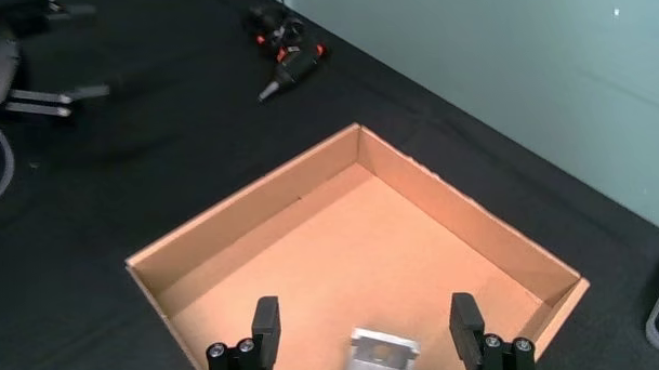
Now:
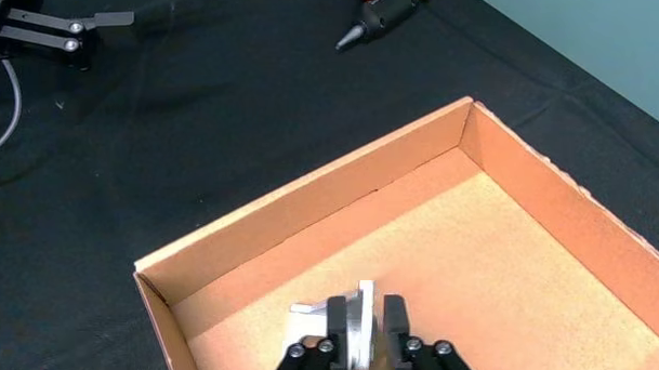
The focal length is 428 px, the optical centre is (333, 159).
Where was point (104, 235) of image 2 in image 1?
[91, 256]
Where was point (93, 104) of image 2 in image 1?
[64, 161]
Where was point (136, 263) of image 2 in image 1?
[128, 260]
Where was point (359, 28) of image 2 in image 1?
[276, 84]
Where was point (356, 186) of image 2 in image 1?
[284, 195]
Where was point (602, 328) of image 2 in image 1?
[459, 265]
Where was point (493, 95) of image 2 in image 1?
[379, 123]
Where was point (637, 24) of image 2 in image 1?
[493, 62]
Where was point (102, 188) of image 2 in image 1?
[83, 223]
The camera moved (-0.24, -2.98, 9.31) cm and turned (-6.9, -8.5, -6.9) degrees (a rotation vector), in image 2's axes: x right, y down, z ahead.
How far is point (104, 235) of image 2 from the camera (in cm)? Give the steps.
Match in image 1: (91, 256)
Lens distortion: small
With the camera's turn undone = (91, 256) rotated by (6.9, 8.5, 6.9) degrees = (166, 175)
Parallax in x = 166 − 104 = 62 px
Pixels from centre = 166 − 333 = -167 px
Depth = (focal length × move right − pixels from centre × move ahead) / parallax = (428 × (-0.24) − (-167) × 9.31) / 62 = (-102.72 − (-1554.77)) / 62 = 1452.05 / 62 = 23.4 cm
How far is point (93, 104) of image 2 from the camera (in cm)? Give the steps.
Match in image 1: (64, 161)
Lens distortion: small
With the camera's turn undone = (64, 161) rotated by (6.9, 8.5, 6.9) degrees = (148, 84)
Parallax in x = 148 − 93 = 55 px
Pixels from centre = 148 − 333 = -185 px
Depth = (focal length × move right − pixels from centre × move ahead) / parallax = (428 × (-0.24) − (-185) × 9.31) / 55 = (-102.72 − (-1722.35)) / 55 = 1619.63 / 55 = 29.4 cm
